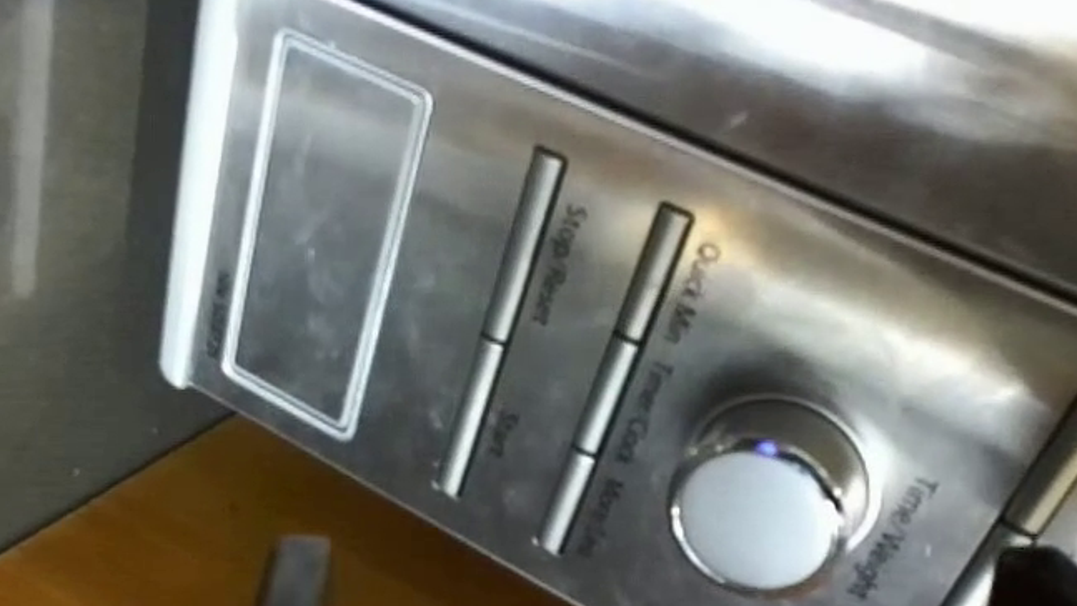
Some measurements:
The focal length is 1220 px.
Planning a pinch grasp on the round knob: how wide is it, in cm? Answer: 3.0 cm.
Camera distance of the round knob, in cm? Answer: 17.8 cm.
